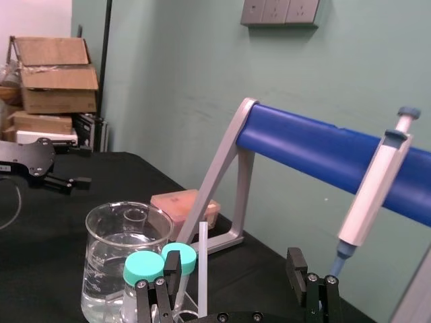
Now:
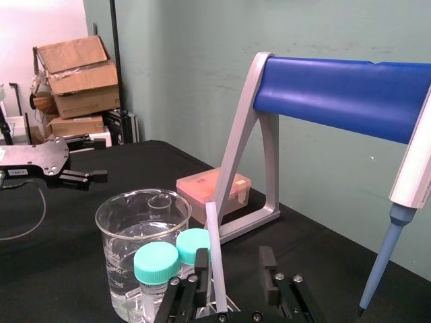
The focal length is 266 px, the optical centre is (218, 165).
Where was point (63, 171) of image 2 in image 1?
[48, 173]
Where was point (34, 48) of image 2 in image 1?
[12, 37]
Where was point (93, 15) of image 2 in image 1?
[80, 17]
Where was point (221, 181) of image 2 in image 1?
[197, 203]
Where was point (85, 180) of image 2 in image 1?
[69, 185]
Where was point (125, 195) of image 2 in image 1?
[111, 205]
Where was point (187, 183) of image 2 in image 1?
[161, 200]
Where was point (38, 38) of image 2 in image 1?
[15, 26]
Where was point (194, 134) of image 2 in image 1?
[165, 152]
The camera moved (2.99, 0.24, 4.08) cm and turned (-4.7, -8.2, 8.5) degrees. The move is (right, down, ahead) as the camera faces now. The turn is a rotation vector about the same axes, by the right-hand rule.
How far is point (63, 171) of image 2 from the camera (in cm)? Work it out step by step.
Same point in image 1: (48, 173)
Lens distortion: small
Without the rotation = (48, 173) rotated by (4.7, 8.2, -8.5) degrees = (99, 172)
Disparity in x = 99 − 63 = 36 px
Pixels from centre = 99 − 218 = -119 px
Depth = (focal length × move right − pixels from centre × move ahead) ÷ disparity = (266 × 2.99 − (-119) × 4.08) ÷ 36 = (795.34 − (-485.52)) ÷ 36 = 1280.86 ÷ 36 = 35.6 cm
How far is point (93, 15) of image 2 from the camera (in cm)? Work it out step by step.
Same point in image 1: (80, 17)
Lens distortion: small
Without the rotation = (80, 17) rotated by (4.7, 8.2, -8.5) degrees = (99, 18)
Disparity in x = 99 − 93 = 6 px, too small to triangulate
Depth ≈ 209.3 cm
